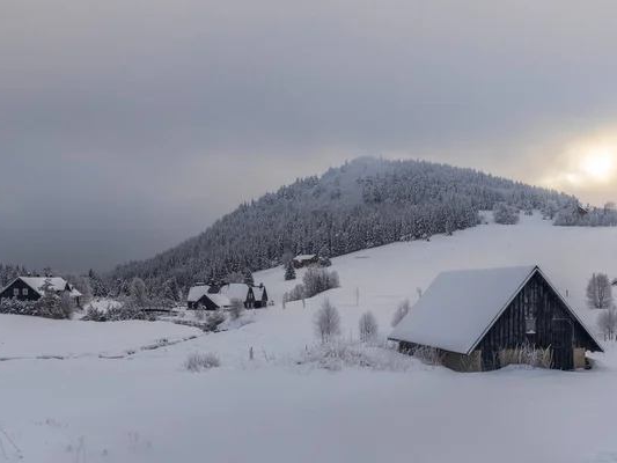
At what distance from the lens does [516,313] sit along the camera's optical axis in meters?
22.5

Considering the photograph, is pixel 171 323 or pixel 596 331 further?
pixel 171 323

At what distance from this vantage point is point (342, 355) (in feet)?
66.6

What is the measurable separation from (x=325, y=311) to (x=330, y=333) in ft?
8.02

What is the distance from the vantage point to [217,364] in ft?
69.4

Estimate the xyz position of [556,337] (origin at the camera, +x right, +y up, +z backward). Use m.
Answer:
(12.20, -5.21, -23.09)

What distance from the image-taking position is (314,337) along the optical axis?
49.9 m

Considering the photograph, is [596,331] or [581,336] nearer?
[581,336]

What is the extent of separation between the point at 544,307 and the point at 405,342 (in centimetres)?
745

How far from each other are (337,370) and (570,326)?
506 inches

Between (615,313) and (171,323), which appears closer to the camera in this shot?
(615,313)

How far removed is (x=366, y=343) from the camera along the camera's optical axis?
29463 millimetres

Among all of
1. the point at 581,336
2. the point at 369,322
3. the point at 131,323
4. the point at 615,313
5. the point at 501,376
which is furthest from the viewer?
the point at 131,323

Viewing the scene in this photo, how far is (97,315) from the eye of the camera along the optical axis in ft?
219

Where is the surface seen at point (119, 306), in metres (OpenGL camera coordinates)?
(-31.53, -12.47, -79.58)

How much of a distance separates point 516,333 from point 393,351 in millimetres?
6558

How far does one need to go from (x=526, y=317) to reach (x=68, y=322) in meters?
54.3

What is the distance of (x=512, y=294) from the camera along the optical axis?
22146 millimetres

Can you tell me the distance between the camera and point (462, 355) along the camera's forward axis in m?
21.6

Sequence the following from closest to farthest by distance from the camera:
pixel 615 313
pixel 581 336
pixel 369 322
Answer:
pixel 581 336 → pixel 369 322 → pixel 615 313

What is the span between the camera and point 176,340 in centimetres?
5488

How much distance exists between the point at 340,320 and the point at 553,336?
38.0 m

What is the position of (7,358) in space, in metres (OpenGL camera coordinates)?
(-25.27, -10.64, -40.13)
